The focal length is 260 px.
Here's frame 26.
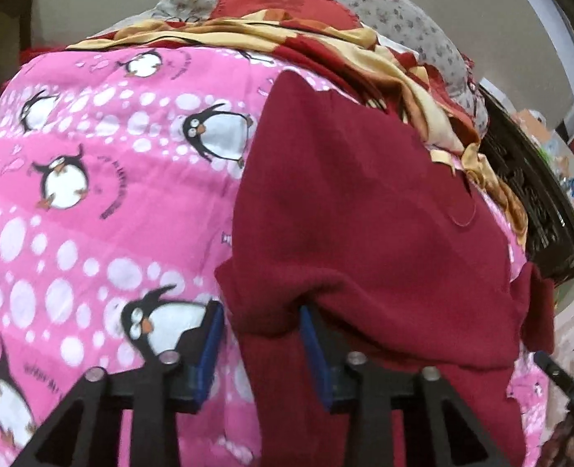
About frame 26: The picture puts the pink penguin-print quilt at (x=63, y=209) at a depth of 10.3 cm.
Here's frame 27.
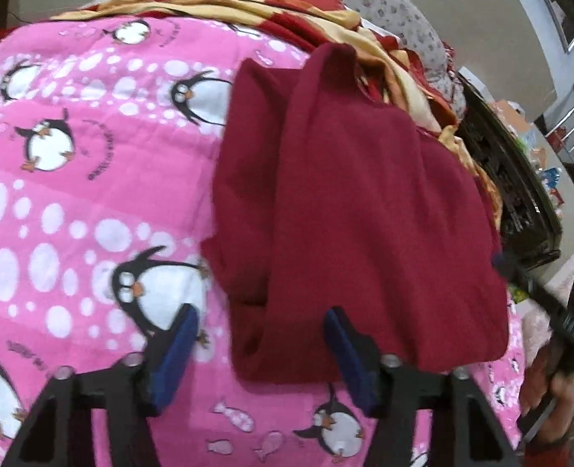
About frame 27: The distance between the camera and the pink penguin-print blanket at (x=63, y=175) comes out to 9.4 cm.
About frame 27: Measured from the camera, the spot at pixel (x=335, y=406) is 13.0 cm away.
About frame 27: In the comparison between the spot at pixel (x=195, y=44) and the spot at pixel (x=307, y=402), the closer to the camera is the spot at pixel (x=307, y=402).
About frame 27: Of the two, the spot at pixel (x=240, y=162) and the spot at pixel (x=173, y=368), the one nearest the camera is the spot at pixel (x=173, y=368).
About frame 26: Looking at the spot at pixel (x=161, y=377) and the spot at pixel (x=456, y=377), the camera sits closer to the spot at pixel (x=161, y=377).
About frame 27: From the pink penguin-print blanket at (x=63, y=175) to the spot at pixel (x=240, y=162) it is 10.1 cm.
